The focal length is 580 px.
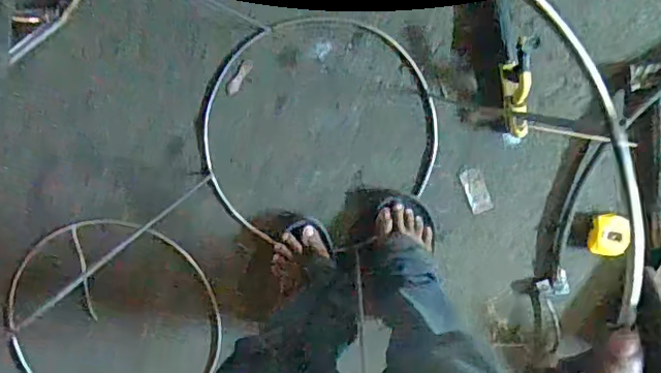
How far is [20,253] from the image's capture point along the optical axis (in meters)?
1.05

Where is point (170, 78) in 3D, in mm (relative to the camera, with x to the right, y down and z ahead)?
(-281, -191, 1022)

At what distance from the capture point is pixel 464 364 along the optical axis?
0.64m

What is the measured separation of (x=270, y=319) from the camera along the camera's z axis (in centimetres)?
105.0

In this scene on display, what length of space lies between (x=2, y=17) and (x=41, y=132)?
0.19m

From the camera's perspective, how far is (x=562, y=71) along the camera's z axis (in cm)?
98.1

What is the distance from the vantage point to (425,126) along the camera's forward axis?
101.6 centimetres

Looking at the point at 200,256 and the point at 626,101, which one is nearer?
the point at 626,101

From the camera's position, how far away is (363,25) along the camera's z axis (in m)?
0.98

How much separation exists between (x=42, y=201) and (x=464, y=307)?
79.2cm

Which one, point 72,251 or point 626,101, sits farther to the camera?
point 72,251

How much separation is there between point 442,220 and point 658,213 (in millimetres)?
374

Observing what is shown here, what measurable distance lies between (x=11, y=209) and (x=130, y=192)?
0.20m

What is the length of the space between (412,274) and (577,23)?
524 millimetres

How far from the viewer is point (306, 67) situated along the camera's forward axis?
101.5 cm

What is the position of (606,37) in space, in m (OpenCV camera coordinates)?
(0.479, -0.258, 1.002)

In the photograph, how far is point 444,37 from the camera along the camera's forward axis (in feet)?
3.21

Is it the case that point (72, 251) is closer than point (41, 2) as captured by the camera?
No

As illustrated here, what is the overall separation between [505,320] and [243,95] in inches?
25.09

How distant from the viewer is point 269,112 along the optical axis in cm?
103.7

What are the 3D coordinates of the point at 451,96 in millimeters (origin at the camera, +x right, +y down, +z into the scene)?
(211, -156, 1007)
